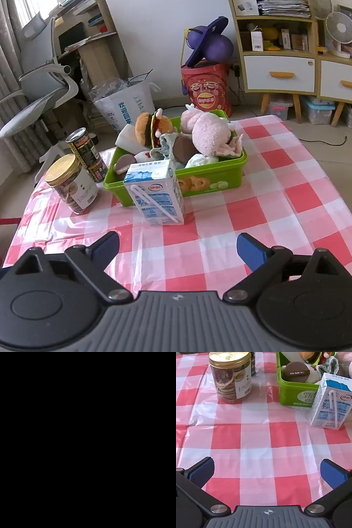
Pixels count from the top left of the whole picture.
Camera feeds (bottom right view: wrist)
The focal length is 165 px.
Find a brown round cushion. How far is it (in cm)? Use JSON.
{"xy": [296, 371], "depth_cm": 32.1}
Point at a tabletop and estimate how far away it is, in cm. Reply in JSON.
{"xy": [246, 432], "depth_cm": 30.5}
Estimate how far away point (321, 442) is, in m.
0.297
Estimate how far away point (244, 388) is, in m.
0.331
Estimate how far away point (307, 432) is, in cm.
30.9
